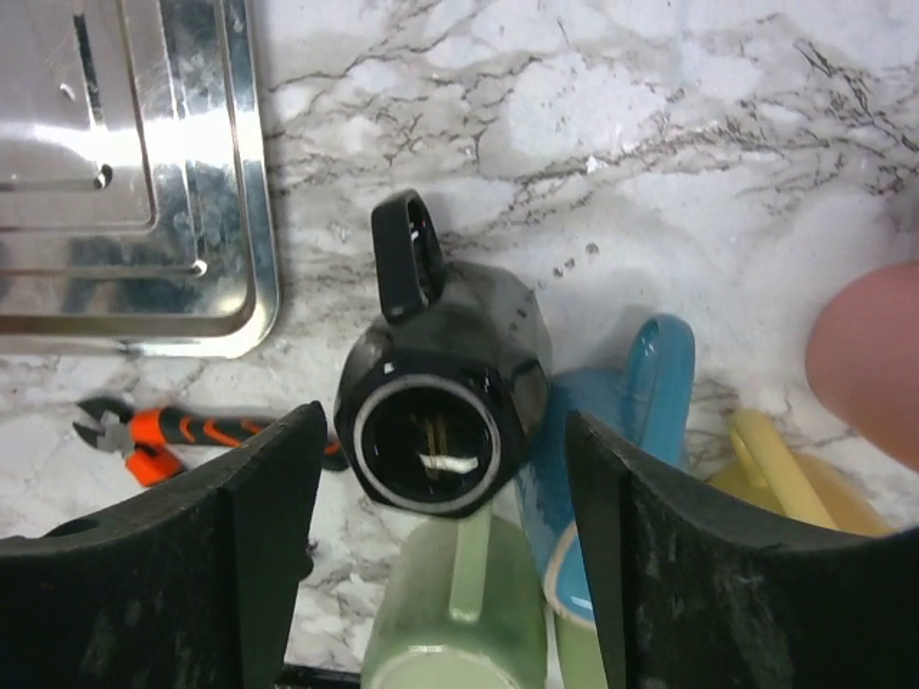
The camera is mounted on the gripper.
is the shiny metal tray at pixel (138, 240) close enough for the fingertips if they can only reach 0.3 meters? Answer: yes
Which side is the shiny metal tray at pixel (138, 240) on compared to the yellow mug at pixel (783, 481) in the image, right or left? Answer: left
which way does the black mug at pixel (445, 379) need to move to get to the shiny metal tray at pixel (138, 240)? left or right? Answer: left
Toward the black mug at pixel (445, 379), does the shiny metal tray at pixel (138, 240) need to move up or down in the image? Answer: down
The shiny metal tray at pixel (138, 240) is staying where it is; to get the black mug at pixel (445, 379) there, must it go farther from the camera or closer to it? Answer: farther
